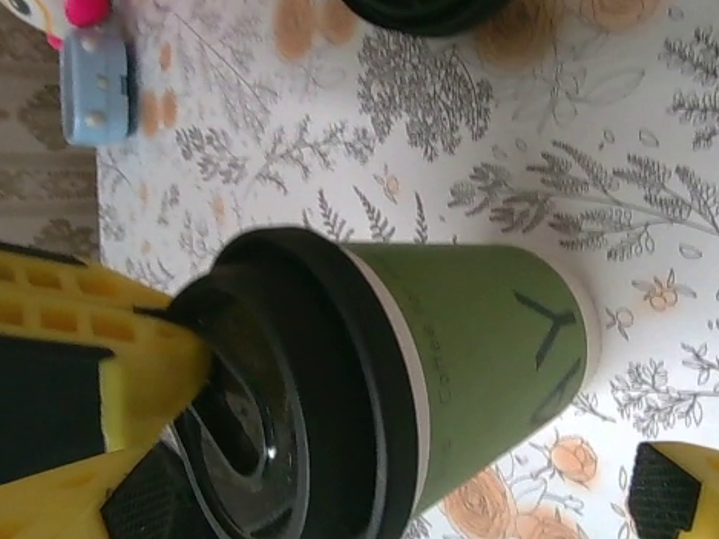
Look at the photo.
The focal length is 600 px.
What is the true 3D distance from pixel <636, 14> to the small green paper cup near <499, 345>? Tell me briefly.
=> Close to 112 mm.
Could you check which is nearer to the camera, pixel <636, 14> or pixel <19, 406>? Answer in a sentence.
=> Pixel <19, 406> is closer.
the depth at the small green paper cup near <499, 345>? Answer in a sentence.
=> It's 155 mm away.
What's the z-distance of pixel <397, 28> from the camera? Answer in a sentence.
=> It's 209 mm away.
